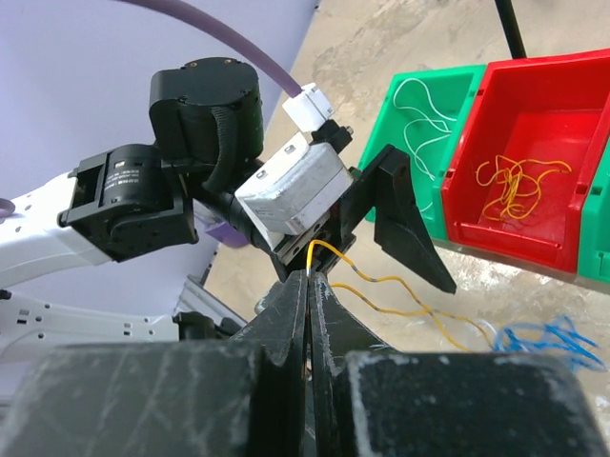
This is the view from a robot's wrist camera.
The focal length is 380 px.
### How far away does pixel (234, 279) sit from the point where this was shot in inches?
roughly 27.8 in

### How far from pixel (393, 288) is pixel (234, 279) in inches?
roughly 13.6 in

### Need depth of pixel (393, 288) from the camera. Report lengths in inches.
roughly 18.2 in

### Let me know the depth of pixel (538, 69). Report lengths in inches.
roughly 13.4 in

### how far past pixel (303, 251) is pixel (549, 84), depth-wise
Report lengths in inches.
roughly 4.1 in

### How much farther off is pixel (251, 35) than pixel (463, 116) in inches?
roughly 16.8 in

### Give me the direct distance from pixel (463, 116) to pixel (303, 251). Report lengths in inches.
roughly 9.5 in

